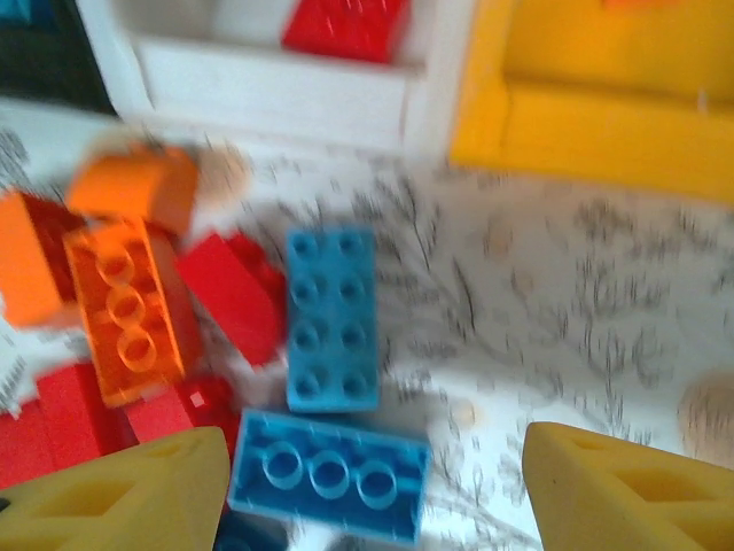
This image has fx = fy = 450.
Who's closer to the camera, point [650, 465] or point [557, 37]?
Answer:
It's point [650, 465].
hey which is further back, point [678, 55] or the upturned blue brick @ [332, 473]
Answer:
Point [678, 55] is the farther one.
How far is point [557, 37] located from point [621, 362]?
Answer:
Looks like 13.2 centimetres.
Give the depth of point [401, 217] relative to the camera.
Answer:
Point [401, 217] sits about 18.0 centimetres away.
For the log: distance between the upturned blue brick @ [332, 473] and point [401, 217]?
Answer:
Somewhere around 9.8 centimetres.
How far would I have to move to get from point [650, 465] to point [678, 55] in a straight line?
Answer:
Roughly 17.6 centimetres.
